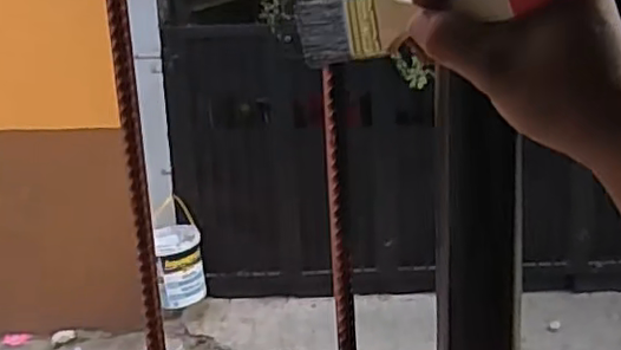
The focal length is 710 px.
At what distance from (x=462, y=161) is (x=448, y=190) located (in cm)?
2.1

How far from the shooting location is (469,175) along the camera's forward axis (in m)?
0.439

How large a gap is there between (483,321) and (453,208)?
0.080m

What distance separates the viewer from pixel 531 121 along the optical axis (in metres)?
0.303

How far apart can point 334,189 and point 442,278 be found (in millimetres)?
96

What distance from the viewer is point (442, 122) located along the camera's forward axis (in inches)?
17.11

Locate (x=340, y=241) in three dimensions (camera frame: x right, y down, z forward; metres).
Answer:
(0.020, 0.042, 0.448)

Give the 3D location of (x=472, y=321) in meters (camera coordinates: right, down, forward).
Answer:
(0.107, 0.096, 0.461)

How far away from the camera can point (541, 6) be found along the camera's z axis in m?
0.287

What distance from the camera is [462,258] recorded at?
0.453 metres

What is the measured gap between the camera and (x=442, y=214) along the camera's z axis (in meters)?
0.454

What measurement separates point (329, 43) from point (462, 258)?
0.164m

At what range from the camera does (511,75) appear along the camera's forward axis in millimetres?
301

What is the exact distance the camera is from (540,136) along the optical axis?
1.000 feet

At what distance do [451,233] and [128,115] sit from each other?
21.2cm

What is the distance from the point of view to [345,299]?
457 millimetres

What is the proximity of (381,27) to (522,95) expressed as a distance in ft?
0.314

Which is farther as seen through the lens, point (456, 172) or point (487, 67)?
point (456, 172)

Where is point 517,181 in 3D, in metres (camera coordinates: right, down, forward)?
(0.132, 0.004, 0.440)

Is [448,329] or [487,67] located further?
[448,329]
